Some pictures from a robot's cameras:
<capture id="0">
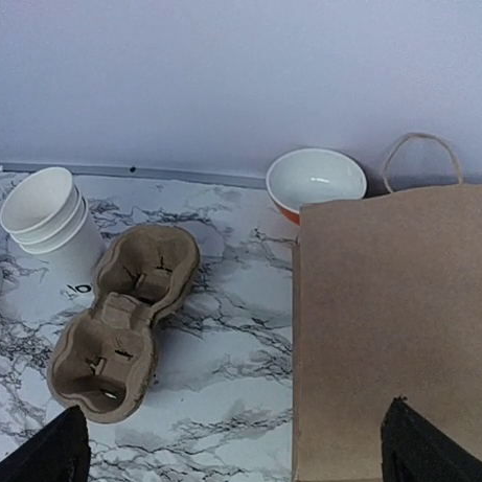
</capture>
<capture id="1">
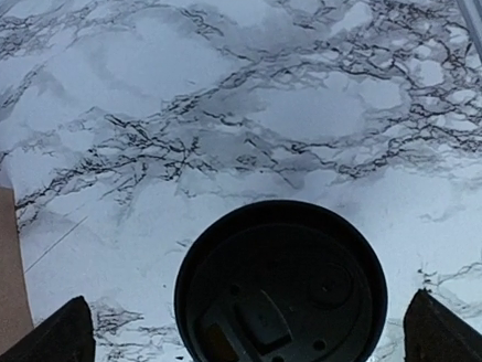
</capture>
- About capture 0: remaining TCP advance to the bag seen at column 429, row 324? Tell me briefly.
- Around 11.7 centimetres to go.
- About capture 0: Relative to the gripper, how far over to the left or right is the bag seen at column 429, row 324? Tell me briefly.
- 13.9 centimetres right or so.
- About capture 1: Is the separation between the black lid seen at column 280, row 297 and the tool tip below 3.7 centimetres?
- no
